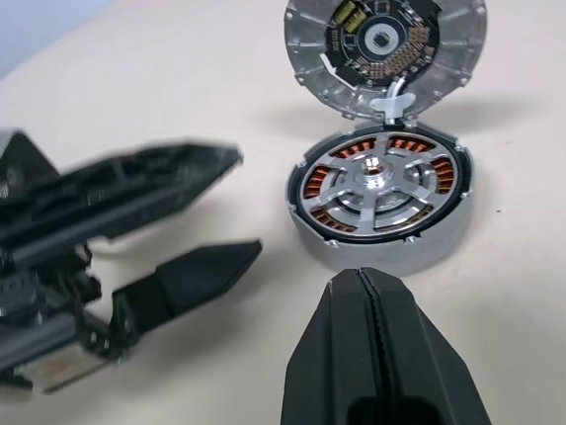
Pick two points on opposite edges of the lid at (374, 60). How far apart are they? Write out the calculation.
Real size: about 9.2 cm
Opposite edges: (290, 60), (477, 60)
Apparent size = 477 - 290 = 187 px
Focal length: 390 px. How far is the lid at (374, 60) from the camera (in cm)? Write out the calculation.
Depth = focal length * real size / apparent size = 390 * 9.2 / 187 = 19.2 cm
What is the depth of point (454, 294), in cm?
17.6
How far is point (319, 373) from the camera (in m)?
0.063
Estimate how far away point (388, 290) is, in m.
0.079
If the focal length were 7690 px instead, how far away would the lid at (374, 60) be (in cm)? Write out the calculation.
Depth = focal length * real size / apparent size = 7690 * 9.2 / 187 = 378.3 cm
